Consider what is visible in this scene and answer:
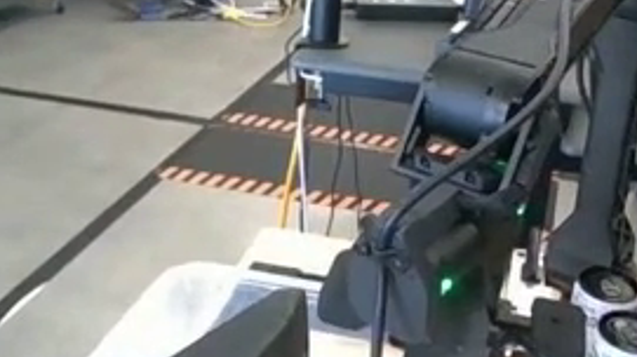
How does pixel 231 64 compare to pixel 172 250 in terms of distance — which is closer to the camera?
pixel 172 250

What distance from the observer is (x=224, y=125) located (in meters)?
3.346

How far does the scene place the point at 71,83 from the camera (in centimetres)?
375.7

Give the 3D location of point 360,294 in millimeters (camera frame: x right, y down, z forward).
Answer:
(26, 67, 441)

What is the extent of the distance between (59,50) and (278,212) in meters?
2.037

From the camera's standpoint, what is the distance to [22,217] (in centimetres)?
269.4

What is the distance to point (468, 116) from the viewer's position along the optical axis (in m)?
0.427

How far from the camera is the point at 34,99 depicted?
3585 millimetres

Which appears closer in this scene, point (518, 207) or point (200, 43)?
point (518, 207)

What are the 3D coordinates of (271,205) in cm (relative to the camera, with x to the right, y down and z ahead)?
(-15.7, 9.7, 274.3)

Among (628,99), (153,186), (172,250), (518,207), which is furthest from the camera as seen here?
(153,186)

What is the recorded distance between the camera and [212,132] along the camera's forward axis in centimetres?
329.7

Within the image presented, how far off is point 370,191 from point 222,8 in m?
2.430

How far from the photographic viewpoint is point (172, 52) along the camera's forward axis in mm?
4157

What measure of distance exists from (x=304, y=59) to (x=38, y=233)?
1.688m

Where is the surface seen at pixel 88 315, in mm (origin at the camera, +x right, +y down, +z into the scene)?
(-636, 386, 2215)

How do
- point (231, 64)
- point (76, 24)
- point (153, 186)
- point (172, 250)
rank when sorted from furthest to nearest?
1. point (76, 24)
2. point (231, 64)
3. point (153, 186)
4. point (172, 250)

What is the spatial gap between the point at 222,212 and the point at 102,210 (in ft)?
1.331

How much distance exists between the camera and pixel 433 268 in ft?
1.338

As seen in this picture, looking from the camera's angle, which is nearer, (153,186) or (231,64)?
(153,186)

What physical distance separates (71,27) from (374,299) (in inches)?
174.01

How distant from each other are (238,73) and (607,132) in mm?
3361

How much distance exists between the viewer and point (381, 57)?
1.201 metres
